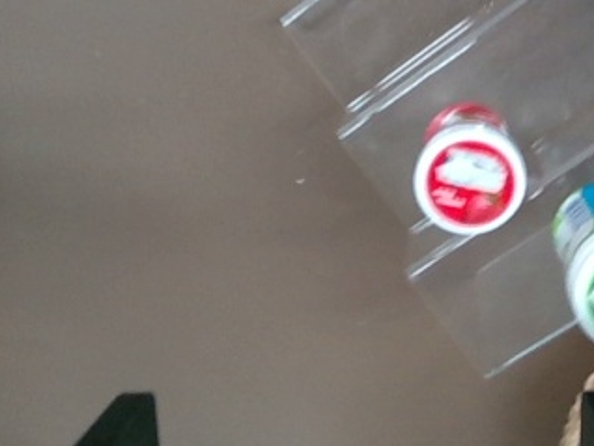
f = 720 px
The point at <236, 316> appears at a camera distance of 594 mm.
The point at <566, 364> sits 551 mm from the camera.
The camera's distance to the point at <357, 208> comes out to 542 mm.
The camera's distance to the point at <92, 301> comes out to 616 mm.
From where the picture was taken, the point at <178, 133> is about 551 mm away.
